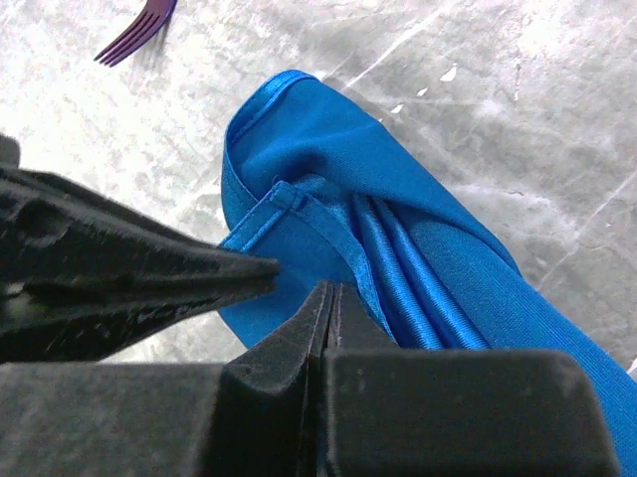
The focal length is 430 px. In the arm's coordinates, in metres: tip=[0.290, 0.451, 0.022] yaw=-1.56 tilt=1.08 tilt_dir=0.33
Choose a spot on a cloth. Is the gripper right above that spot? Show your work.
Cloth: pixel (338, 208)
Going straight down, the gripper lands at: (354, 290)
Offset right in the image ~ 0.003 m
Offset up in the image ~ 0.028 m
Image right, in the arm's axes = (cos(yaw), sin(yaw)) = (cos(-1.56), sin(-1.56)) = (0.011, -1.000)
Image up, in the arm's axes = (-sin(yaw), cos(yaw)) = (1.000, 0.011)
Move = offset right * image right + offset up * image up = 0.003 * (0.011, -1.000) + 0.028 * (1.000, 0.011) = (0.028, -0.003) m
New position = tip + move = (0.290, 0.451) + (0.028, -0.003) = (0.318, 0.448) m
Distance to move = sqrt(0.028**2 + (-0.003)**2) = 0.028 m
Lined up (within 0.02 m)? 0.028 >= 0.02, so no
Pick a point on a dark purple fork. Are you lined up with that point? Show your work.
Dark purple fork: pixel (124, 47)
Going straight down, the gripper lands at: (354, 290)
Offset right in the image ~ -0.129 m
Offset up in the image ~ 0.125 m
Image right, in the arm's axes = (cos(yaw), sin(yaw)) = (cos(-1.56), sin(-1.56)) = (0.011, -1.000)
Image up, in the arm's axes = (-sin(yaw), cos(yaw)) = (1.000, 0.011)
Move = offset right * image right + offset up * image up = -0.129 * (0.011, -1.000) + 0.125 * (1.000, 0.011) = (0.124, 0.130) m
New position = tip + move = (0.290, 0.451) + (0.124, 0.130) = (0.414, 0.581) m
Distance to move = sqrt(0.124**2 + 0.130**2) = 0.180 m
Lined up (within 0.02 m)? 0.180 >= 0.02, so no
